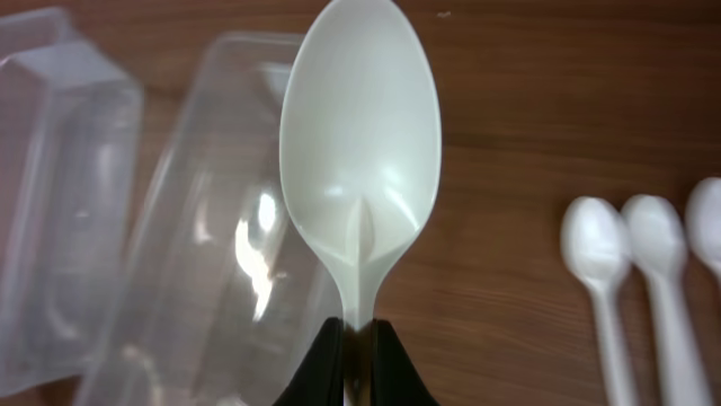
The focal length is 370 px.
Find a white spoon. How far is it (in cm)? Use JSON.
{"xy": [704, 203], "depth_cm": 24.3}
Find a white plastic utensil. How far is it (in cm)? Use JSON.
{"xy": [649, 213], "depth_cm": 24.9}
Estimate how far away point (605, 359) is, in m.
0.245
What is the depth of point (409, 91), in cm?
10.7
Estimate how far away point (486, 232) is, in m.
0.282
